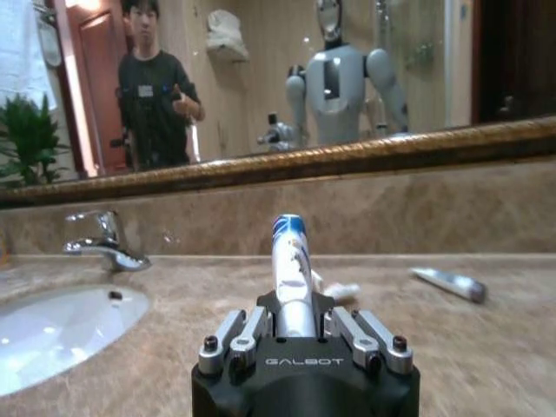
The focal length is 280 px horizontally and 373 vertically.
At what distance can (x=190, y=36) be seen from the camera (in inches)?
89.12

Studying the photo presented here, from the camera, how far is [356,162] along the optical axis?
0.561 meters

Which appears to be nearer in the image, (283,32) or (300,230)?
(300,230)

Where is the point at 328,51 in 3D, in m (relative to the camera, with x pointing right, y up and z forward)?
(0.226, 0.566, 1.308)

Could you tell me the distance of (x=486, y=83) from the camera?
1325 mm

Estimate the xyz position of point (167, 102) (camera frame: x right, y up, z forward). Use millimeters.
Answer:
(-658, 486, 1642)

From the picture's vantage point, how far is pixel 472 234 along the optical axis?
1.687 ft

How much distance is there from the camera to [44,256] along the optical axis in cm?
83.9

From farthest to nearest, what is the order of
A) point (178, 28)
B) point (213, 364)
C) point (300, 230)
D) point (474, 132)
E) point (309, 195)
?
point (178, 28), point (309, 195), point (474, 132), point (300, 230), point (213, 364)

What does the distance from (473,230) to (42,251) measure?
1112 mm

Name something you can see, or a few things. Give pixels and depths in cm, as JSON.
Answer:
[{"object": "tube", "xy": [289, 261], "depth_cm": 22.2}]

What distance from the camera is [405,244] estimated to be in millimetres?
557

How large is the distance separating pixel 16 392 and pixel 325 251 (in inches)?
20.31

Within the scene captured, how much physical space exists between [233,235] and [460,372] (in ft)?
1.643

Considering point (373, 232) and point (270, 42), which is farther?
point (270, 42)

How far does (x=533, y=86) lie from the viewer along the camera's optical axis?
42.26 inches

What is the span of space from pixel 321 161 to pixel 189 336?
13.67 inches

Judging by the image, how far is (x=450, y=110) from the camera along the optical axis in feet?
5.187
